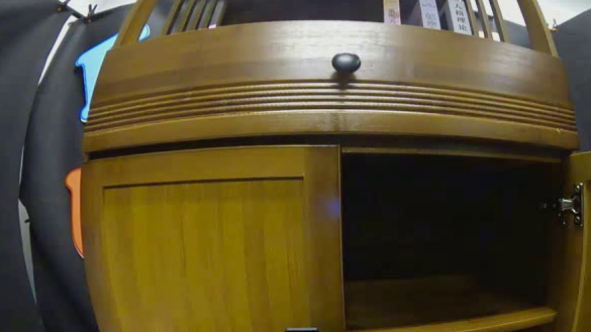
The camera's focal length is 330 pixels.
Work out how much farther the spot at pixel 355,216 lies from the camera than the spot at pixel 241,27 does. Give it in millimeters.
Estimated 277mm.

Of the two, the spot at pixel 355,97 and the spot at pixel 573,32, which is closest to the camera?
The nearer one is the spot at pixel 355,97.

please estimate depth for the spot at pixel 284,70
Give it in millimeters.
Approximately 315mm.

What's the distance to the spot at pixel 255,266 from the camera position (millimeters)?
289mm from the camera.

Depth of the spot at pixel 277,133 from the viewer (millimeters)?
That's 299mm.

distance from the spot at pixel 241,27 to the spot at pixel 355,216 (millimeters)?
Roughly 441mm.

